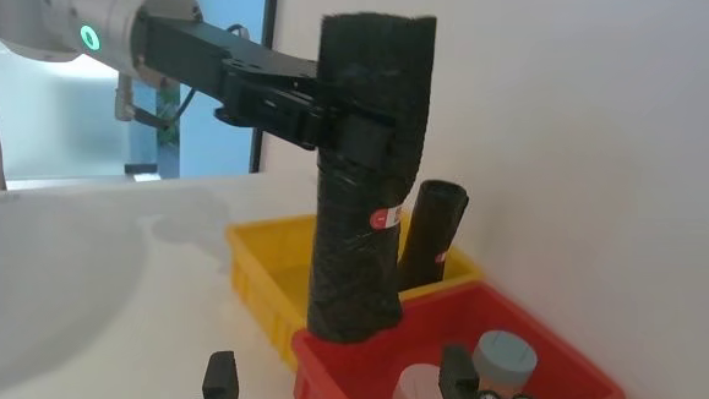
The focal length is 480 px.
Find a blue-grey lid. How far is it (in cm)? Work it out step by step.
Location: (503, 359)
Opposite edges: (477, 345), (530, 372)
Apparent size = √((530 − 477)² + (372 − 345)²) = 59 px
Real size ≈ 4.6 cm
Distance from the camera = focal length × real size / apparent size = 480 × 4.6 / 59 = 37.4 cm
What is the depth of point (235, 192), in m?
0.71
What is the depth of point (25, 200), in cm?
63.5
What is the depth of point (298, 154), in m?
0.87
